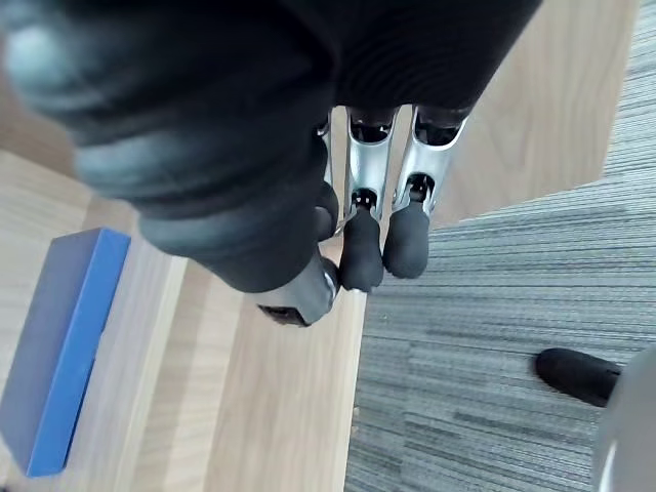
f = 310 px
* **true distance point 340,350 to point 422,446:** 23 centimetres
* **3D dist point 197,201 to point 361,336:** 69 centimetres
* **closest to lens, point 361,336 or point 126,451:** point 126,451
* **point 294,398 camera depth:** 68 centimetres
* **larger camera distance point 422,446 or point 175,54:** point 422,446
* **point 340,350 range from camera:** 66 centimetres
* **point 197,201 depth:** 6 centimetres
